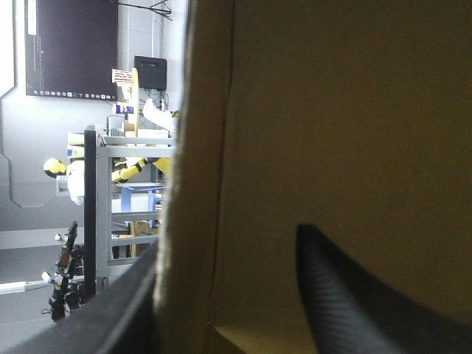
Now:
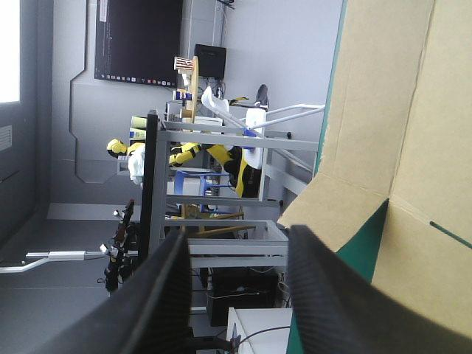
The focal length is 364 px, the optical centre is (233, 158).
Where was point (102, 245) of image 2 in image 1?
[45, 273]
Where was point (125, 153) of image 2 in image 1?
[64, 173]
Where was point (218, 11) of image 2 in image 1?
[156, 22]
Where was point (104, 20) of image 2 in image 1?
[33, 33]
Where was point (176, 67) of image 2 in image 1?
[115, 80]
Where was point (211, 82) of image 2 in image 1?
[153, 94]
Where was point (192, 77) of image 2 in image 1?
[133, 90]
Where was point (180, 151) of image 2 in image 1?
[125, 166]
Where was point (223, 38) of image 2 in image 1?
[163, 49]
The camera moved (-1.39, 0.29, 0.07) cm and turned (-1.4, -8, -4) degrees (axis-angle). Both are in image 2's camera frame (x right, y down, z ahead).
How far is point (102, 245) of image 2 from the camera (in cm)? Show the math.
Match in image 1: (45, 273)
Lens distortion: small
Corrected for the turn = (45, 273) rotated by (1.4, 8, 4) degrees = (100, 246)
Shift in x = 100 − 102 = -2 px, too small to triangulate
Depth ≈ 198.1 cm
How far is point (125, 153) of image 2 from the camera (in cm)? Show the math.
Match in image 1: (64, 173)
Lens distortion: small
Corrected for the turn = (64, 173) rotated by (1.4, 8, 4) degrees = (122, 154)
Shift in x = 122 − 125 = -3 px, too small to triangulate
Depth ≈ 319.7 cm
